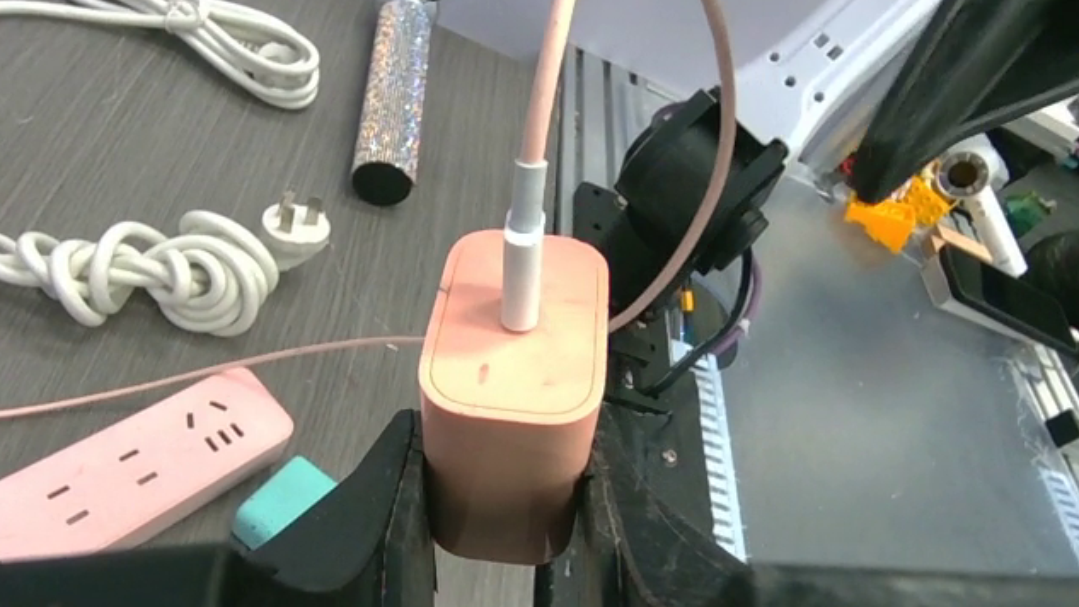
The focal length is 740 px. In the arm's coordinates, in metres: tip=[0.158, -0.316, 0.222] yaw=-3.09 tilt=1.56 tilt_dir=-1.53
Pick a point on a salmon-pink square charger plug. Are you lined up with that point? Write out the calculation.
Salmon-pink square charger plug: pixel (510, 372)
Going straight down, the gripper lands at: (514, 446)
Gap right in the image ≈ -0.016 m
Gap up in the image ≈ -0.014 m, after correcting for the viewing angle (in raw pixels, the point is above the landing spot)
Image right, in the arm's axes = (cos(yaw), sin(yaw)) = (cos(-3.09), sin(-3.09)) = (-0.999, -0.052)
Image up, in the arm's axes = (-sin(yaw), cos(yaw)) = (0.052, -0.999)
Move = gap right × image right + gap up × image up = -0.016 × (-0.999, -0.052) + (-0.014) × (0.052, -0.999) = (0.015, 0.015) m
Target = tip + move = (0.158, -0.316) + (0.015, 0.015) = (0.173, -0.301) m
Length of the move = √(0.015² + 0.015²) = 0.021 m
Lined up (within 0.02 m)? 0.021 ≥ 0.02, so no
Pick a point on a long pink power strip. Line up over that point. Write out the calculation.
Long pink power strip: pixel (65, 481)
Going straight down, the gripper lands at: (514, 446)
Gap right in the image ≈ -0.114 m
Gap up in the image ≈ 0.061 m, after correcting for the viewing angle (in raw pixels, the point is below the landing spot)
Image right, in the arm's axes = (cos(yaw), sin(yaw)) = (cos(-3.09), sin(-3.09)) = (-0.999, -0.052)
Image up, in the arm's axes = (-sin(yaw), cos(yaw)) = (0.052, -0.999)
Move = gap right × image right + gap up × image up = -0.114 × (-0.999, -0.052) + 0.061 × (0.052, -0.999) = (0.117, -0.055) m
Target = tip + move = (0.158, -0.316) + (0.117, -0.055) = (0.275, -0.371) m
Length of the move = √(0.117² + (-0.055)²) = 0.129 m
Lined up already (within 0.02 m)? 0.129 ≥ 0.02, so no
